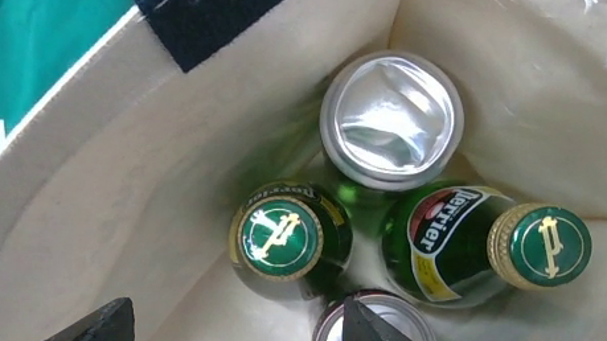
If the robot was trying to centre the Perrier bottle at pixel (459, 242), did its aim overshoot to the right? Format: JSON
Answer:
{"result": "no"}
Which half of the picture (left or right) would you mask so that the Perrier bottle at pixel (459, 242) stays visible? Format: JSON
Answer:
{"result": "left"}
